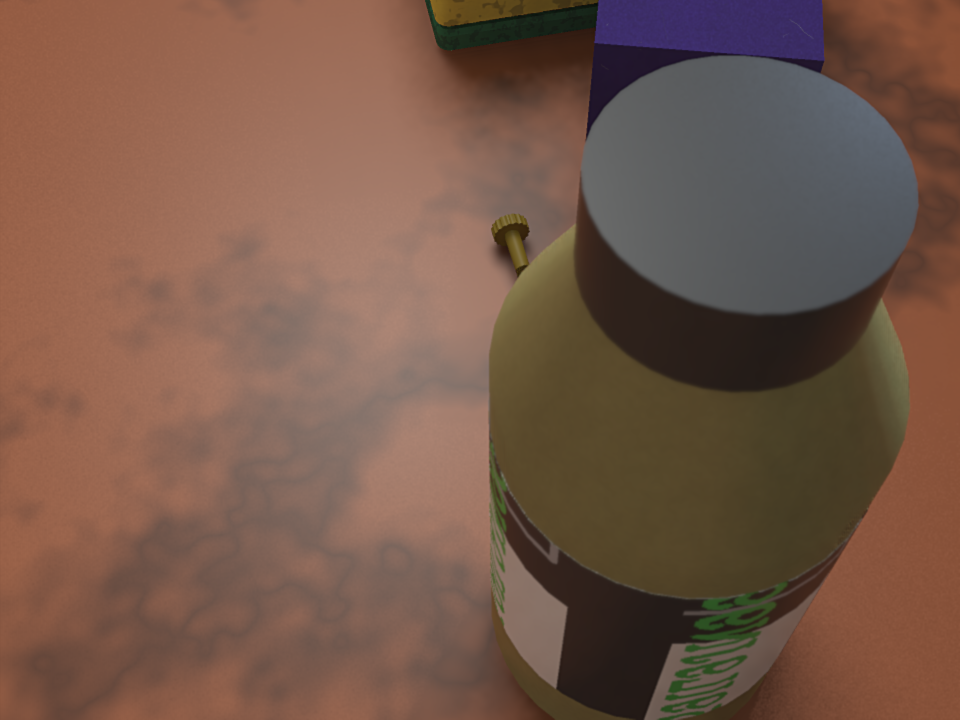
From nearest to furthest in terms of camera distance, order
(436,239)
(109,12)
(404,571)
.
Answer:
(404,571) → (436,239) → (109,12)

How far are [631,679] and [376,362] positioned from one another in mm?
86

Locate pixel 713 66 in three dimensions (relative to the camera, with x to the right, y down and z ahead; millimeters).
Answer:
(22, -28, 117)

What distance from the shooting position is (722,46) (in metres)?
0.212

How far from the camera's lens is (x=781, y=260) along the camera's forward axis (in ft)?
0.344

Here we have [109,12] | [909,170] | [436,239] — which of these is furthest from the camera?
[109,12]

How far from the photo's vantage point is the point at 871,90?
26.0 cm

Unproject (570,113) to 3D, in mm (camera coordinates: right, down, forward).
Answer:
(19, -52, 258)

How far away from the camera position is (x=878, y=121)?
11.3 cm

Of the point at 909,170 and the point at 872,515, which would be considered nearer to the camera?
the point at 909,170

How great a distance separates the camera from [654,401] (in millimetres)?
117

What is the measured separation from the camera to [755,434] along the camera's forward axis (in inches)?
4.61

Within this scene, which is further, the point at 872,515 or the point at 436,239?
the point at 436,239

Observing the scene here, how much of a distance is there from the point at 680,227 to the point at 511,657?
3.97 inches

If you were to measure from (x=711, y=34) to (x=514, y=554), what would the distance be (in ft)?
0.352

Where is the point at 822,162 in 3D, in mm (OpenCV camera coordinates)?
(31, -18, 111)

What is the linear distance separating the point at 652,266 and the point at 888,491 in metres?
0.124

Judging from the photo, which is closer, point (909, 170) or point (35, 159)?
point (909, 170)

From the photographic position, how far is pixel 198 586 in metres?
0.203

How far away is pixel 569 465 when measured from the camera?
12.6cm

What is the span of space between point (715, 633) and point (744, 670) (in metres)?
0.022

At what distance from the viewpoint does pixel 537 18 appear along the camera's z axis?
0.265 meters

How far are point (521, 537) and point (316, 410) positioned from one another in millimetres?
82
